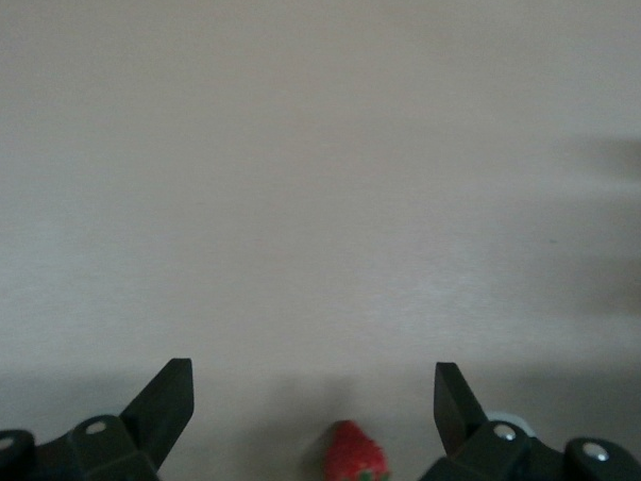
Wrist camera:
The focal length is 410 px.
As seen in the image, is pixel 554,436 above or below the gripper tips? below
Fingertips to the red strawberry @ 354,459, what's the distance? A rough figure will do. 0.05m
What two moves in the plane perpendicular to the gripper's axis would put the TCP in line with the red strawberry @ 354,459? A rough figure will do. 0.02m right and 0.04m down
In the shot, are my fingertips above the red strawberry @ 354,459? yes
